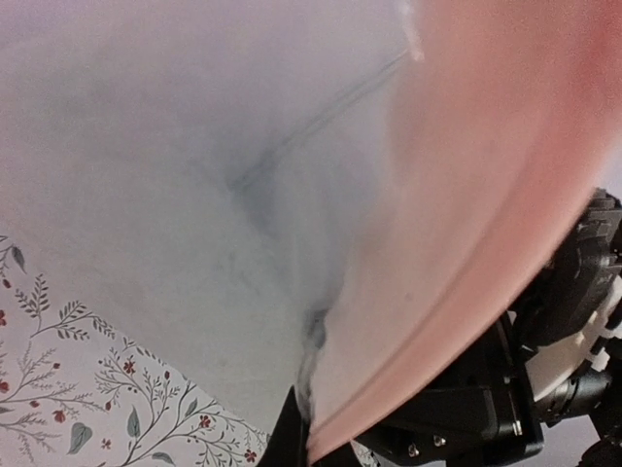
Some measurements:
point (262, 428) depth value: 37.7 cm
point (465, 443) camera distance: 10.7 cm
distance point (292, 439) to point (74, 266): 33.9 cm
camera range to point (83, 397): 22.7 cm
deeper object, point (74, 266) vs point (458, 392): point (74, 266)
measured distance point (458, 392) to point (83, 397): 30.1 cm
